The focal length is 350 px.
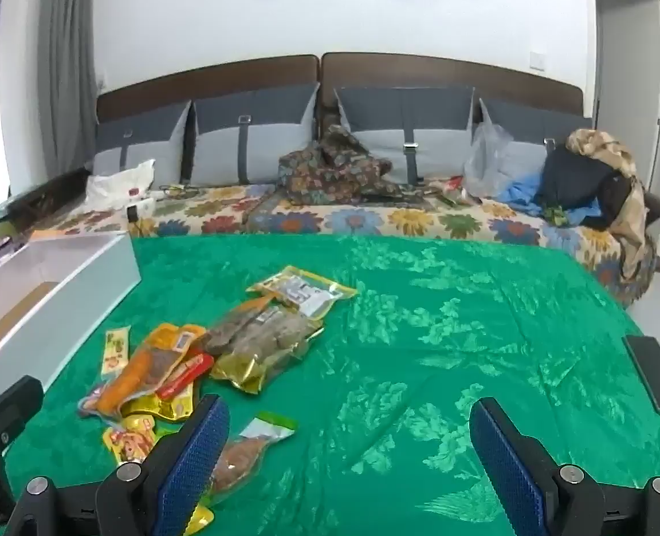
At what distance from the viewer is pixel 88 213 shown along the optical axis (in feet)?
4.22

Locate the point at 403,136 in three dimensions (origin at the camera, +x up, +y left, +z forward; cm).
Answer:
(52.5, -28.1, 130.6)

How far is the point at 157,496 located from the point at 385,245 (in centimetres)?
64.3

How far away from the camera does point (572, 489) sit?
5.4cm

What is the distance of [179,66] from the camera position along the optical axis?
1469 millimetres

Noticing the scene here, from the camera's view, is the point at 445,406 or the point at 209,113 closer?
the point at 445,406

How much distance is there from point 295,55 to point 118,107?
982 mm

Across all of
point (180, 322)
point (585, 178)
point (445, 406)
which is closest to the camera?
point (445, 406)

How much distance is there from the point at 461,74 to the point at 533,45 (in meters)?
0.47

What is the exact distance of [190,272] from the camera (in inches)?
23.82

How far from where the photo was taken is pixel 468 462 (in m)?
0.27

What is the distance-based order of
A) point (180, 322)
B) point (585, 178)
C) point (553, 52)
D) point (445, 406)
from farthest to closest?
point (553, 52)
point (585, 178)
point (180, 322)
point (445, 406)

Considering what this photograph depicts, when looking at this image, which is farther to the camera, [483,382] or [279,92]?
[279,92]

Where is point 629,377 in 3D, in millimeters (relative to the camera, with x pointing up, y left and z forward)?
(-134, -397, 325)

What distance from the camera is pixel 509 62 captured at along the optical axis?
4.260 ft

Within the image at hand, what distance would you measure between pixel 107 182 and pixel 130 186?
0.15 meters

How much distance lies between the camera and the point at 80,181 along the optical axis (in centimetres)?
155.3

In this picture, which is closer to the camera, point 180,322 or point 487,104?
point 180,322

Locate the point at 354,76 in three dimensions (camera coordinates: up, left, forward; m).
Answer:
(0.837, -0.099, 1.374)

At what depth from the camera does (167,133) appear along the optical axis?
142.2 centimetres

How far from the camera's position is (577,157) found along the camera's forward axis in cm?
108.7

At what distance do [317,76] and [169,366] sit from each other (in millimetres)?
1426

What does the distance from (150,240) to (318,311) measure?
517 millimetres
